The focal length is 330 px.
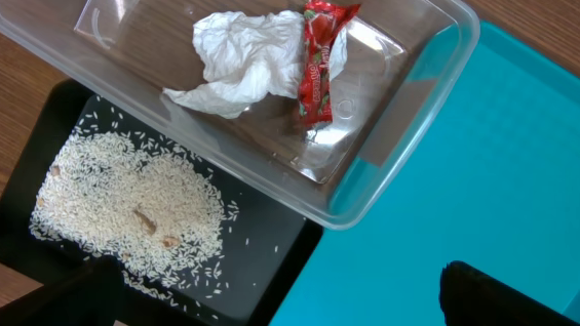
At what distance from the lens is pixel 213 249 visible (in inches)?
13.52

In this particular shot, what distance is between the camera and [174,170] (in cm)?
32.9

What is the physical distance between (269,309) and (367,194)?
0.185 m

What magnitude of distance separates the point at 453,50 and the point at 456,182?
0.157 meters

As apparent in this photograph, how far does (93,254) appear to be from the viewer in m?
0.338

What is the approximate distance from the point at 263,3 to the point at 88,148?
8.68 inches

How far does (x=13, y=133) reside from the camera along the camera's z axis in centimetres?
32.2

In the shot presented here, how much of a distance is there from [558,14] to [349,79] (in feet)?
0.703

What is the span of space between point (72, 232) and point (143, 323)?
0.117 meters

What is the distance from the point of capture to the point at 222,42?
0.968ft

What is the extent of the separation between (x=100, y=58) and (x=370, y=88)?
0.257m

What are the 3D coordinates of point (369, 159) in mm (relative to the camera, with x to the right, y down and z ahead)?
(68, -3, 288)

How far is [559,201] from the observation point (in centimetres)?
35.2

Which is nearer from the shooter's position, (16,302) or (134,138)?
(16,302)

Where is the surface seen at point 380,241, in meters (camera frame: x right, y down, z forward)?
(0.094, 0.082, 0.350)

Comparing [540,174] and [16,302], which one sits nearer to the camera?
[16,302]

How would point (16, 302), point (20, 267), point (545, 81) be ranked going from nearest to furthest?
1. point (16, 302)
2. point (20, 267)
3. point (545, 81)

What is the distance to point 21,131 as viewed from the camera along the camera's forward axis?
0.322 m

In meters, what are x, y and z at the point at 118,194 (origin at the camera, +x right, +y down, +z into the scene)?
(-0.171, 0.031, 0.329)

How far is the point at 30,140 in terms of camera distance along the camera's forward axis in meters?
0.283

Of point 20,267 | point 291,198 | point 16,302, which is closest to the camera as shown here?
point 16,302

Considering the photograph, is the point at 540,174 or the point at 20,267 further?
the point at 540,174

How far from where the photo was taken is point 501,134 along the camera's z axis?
1.115 feet
